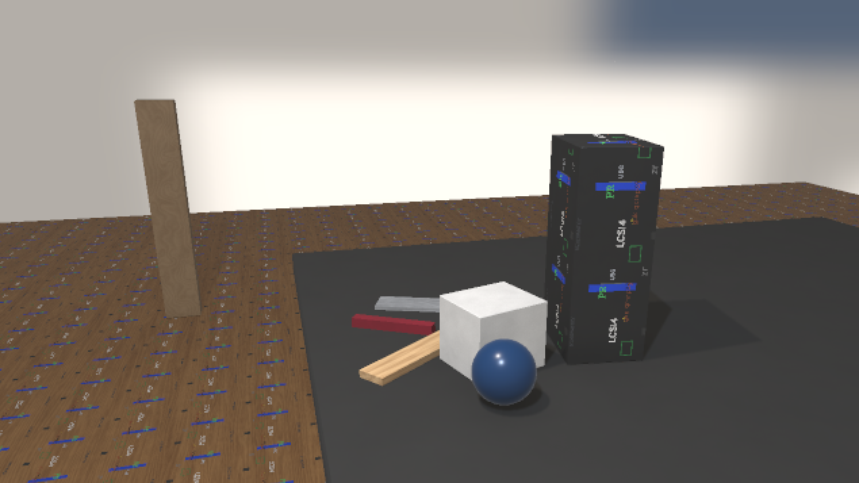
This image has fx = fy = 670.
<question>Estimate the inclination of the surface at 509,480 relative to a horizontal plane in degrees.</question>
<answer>0°</answer>
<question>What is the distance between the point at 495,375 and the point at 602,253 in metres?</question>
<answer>0.163 meters</answer>
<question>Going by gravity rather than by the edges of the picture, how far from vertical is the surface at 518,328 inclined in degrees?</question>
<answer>0°</answer>
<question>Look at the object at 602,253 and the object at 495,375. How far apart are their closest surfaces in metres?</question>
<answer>0.070 meters</answer>
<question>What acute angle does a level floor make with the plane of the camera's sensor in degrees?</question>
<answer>75°</answer>
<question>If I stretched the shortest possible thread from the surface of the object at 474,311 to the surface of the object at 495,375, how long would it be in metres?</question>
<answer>0.006 meters</answer>
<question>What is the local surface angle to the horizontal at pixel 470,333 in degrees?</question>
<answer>90°</answer>
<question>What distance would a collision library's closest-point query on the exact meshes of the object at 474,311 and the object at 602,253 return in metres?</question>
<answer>0.023 meters</answer>
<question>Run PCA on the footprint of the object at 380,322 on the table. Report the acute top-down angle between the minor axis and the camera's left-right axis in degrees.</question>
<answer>73°</answer>
